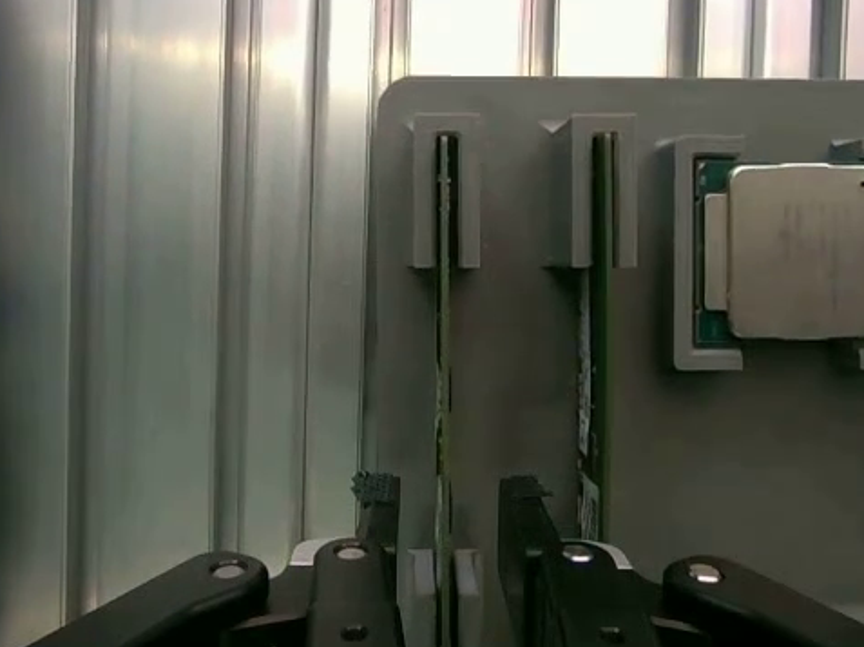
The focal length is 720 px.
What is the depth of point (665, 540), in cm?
18.7
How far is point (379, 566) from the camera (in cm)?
10.3
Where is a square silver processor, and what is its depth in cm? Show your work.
Pixel: (803, 220)
Opposite edges: (804, 164), (804, 339)
Size in the image = 339 - 164 = 175 px
Actual size ≈ 4.3 cm
Distance = focal length * actual size / size in the image = 720 * 4.3 / 175 = 17.7 cm
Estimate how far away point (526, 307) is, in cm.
18.6
